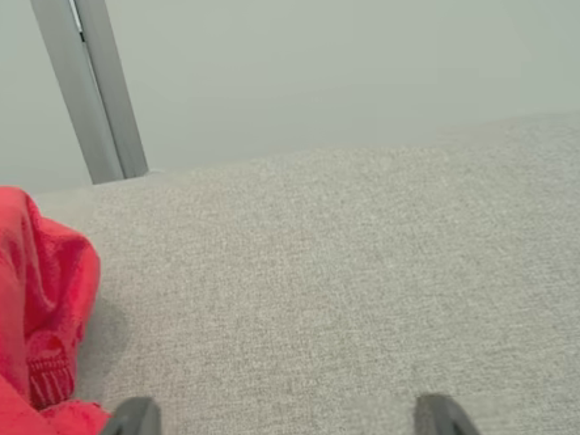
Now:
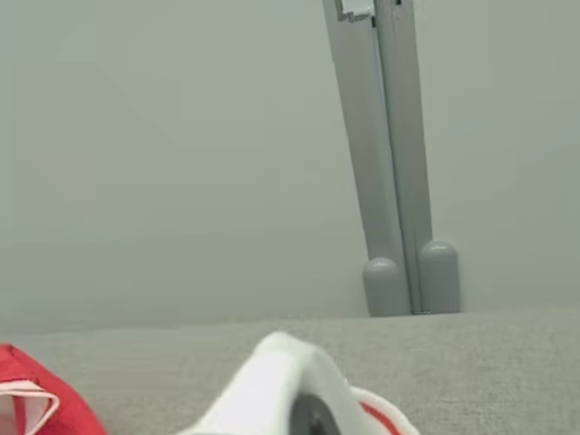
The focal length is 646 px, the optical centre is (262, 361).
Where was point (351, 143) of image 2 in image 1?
[61, 81]
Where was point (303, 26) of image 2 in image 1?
out of view
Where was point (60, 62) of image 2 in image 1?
out of view
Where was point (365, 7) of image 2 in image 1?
out of view
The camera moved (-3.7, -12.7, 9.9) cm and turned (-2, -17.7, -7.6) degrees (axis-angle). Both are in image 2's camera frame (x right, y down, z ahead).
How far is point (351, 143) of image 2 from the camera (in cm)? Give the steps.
Match in image 1: (61, 81)
Lens distortion: small
With the camera's turn undone = (61, 81) rotated by (2, 17.7, 7.6) degrees = (304, 54)
Shift in y = 54 - 143 = -89 px
Pixels from centre = 54 - 361 = -307 px
Depth = (focal length * move down - pixels from centre * move ahead) / shift = (646 * (-12.7) - (-307) * 9.9) / (-89) = (-8204.2 - (-3039.3)) / (-89) = -5164.9 / (-89) = 58.0 cm
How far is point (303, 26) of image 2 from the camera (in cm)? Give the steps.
Match in image 1: out of view, so can't triangulate
Depth by eye: about 51.9 cm
